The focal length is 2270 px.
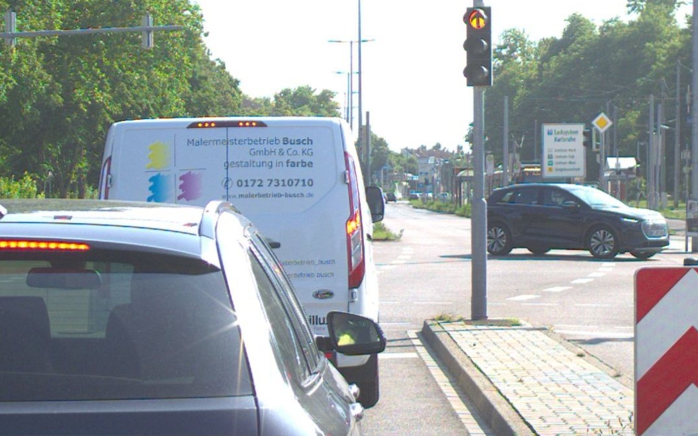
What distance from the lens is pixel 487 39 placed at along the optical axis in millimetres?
22936

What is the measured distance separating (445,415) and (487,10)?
28.8ft

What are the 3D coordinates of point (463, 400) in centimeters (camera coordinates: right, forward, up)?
(81, 1609, -129)

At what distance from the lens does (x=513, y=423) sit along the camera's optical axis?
13.9 metres

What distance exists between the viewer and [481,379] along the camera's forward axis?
55.8 feet

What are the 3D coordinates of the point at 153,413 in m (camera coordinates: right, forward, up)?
(-0.39, 4.57, -0.39)

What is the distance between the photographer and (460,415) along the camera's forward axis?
48.9 ft

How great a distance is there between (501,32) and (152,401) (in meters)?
18.6

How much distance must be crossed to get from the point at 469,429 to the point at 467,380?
343cm

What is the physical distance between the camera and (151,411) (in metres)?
4.73

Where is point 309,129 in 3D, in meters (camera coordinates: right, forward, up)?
(-0.25, 14.78, 0.58)

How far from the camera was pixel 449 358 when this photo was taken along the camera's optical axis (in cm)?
1962

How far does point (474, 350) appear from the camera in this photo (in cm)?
1914

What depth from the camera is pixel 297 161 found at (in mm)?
14741

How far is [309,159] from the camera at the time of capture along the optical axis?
1475cm
